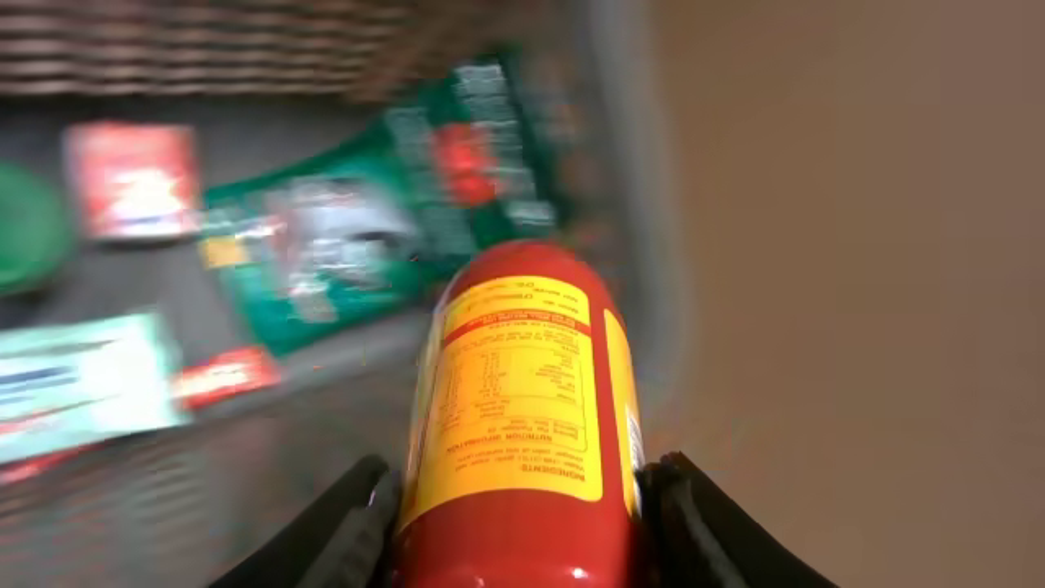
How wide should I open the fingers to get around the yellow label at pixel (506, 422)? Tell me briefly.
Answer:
Roughly 0.03 meters.
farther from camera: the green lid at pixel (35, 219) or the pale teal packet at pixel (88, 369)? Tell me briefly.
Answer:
The pale teal packet is the more distant one.
